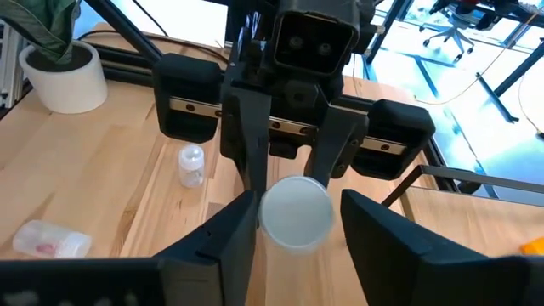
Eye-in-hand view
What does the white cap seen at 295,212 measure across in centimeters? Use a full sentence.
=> The breadth of the white cap seen at 295,212 is about 2.8 cm.
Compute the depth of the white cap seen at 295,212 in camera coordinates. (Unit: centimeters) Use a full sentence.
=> The distance from the camera to the white cap seen at 295,212 comes out to 10.4 cm.
